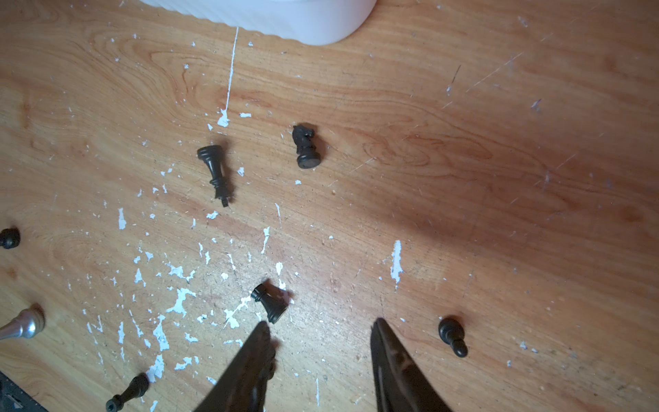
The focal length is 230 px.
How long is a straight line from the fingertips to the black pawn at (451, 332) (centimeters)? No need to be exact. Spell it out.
Eleven centimetres

